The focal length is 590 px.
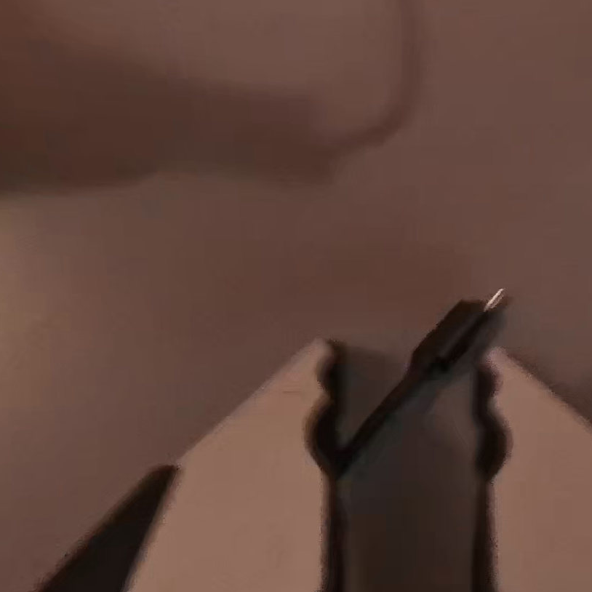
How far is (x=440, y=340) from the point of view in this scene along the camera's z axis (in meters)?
0.146

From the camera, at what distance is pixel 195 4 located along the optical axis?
16.2cm

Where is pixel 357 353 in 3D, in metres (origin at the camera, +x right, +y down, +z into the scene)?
(0.017, 0.017, 0.156)

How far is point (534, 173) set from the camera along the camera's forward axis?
0.162 metres

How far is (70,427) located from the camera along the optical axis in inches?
5.97

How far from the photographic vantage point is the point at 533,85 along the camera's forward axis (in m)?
0.164

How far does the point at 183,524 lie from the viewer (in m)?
0.083

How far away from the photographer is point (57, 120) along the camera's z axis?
0.159 metres

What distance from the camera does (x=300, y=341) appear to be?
0.156 m

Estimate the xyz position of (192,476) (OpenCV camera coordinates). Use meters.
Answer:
(-0.016, 0.029, 0.093)

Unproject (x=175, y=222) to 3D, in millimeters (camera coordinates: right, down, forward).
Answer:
(-27, -15, 157)

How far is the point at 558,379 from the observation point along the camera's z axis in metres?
0.156
